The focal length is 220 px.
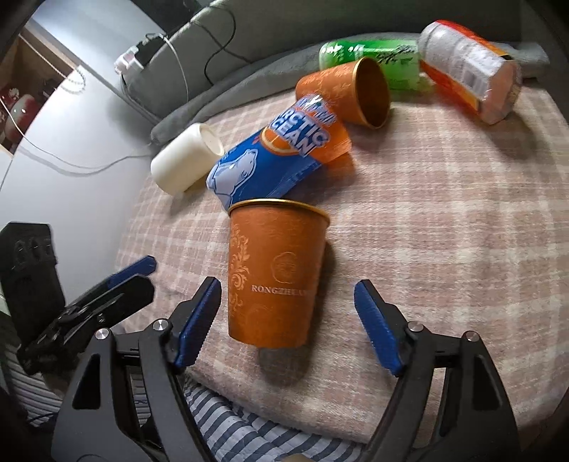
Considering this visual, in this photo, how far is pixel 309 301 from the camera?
0.13 m

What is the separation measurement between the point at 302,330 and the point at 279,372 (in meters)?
0.06

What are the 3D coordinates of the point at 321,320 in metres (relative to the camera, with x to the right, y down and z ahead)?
(0.026, 0.069, 0.146)

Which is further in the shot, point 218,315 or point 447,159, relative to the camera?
point 218,315

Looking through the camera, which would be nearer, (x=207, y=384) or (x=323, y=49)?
(x=207, y=384)

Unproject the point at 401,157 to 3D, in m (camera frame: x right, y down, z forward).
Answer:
(0.102, -0.059, 0.168)

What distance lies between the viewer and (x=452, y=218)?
0.415ft

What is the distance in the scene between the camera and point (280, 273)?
11.7 centimetres

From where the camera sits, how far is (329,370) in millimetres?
127

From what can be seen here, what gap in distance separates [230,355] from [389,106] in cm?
29.1

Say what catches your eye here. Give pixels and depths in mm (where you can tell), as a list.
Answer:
- orange paper cup [276,274]: 117 mm
- green bottle [398,64]: 157 mm
- orange-labelled bottle [469,71]

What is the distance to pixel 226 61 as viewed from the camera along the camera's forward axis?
0.31 m

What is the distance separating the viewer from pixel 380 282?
0.14 meters

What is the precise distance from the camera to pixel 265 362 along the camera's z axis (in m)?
0.15

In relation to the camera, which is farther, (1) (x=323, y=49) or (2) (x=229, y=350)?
(1) (x=323, y=49)

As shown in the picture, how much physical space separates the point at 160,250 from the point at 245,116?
0.829ft

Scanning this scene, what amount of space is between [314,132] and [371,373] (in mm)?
179

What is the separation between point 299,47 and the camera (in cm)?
26.2
